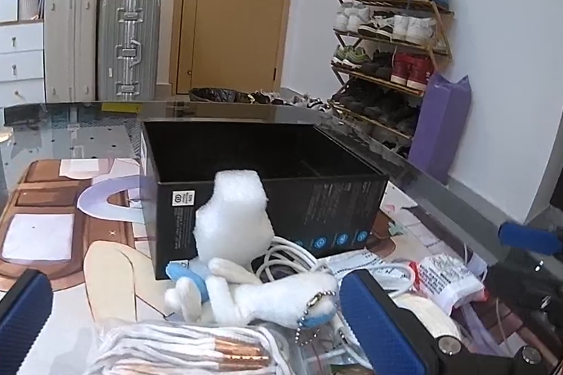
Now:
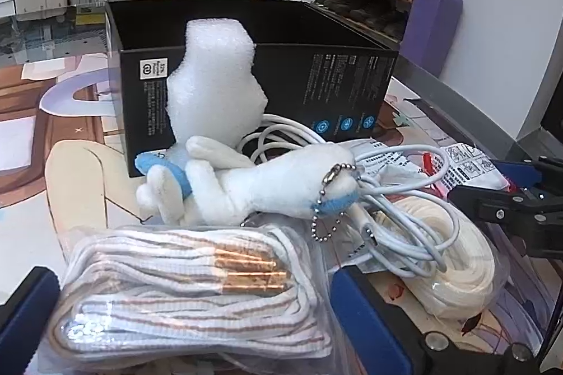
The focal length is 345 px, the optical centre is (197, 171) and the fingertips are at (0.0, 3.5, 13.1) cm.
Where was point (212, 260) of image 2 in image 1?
[213, 346]
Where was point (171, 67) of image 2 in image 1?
[198, 199]
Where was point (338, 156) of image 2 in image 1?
[322, 284]
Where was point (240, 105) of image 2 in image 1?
[253, 237]
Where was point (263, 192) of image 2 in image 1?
[263, 306]
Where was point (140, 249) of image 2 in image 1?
[160, 336]
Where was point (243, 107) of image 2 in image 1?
[255, 238]
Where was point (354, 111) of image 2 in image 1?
[349, 228]
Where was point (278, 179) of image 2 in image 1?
[275, 298]
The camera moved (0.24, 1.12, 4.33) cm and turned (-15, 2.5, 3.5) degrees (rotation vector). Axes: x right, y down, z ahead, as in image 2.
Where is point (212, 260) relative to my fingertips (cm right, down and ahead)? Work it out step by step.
In image 1: (213, 346)
Lens distortion: too large to triangulate
Estimated depth ≈ 10.7 cm
Right of the camera = (x − centre x) × depth ÷ focal length = (212 − 197) × 10.7 ÷ 345 = 0.5 cm
Down from the camera = (y − centre y) × depth ÷ focal length = (260 − 171) × 10.7 ÷ 345 = 2.8 cm
From the fingertips = (right, down, depth) − fingertips = (0.5, 2.8, 10.7) − (0.0, 3.5, 13.1) = (0.5, -0.7, -2.4) cm
Between the fingers? maybe
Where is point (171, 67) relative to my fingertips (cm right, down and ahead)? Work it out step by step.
In image 1: (198, 199)
Lens distortion: too large to triangulate
Estimated depth ≈ 15.5 cm
Right of the camera ≈ -1.2 cm
Down from the camera ≈ -4.9 cm
From the fingertips = (right, down, depth) − fingertips = (-1.2, -4.9, 15.5) − (0.0, 3.5, 13.1) = (-1.2, -8.4, 2.4) cm
Between the fingers? no
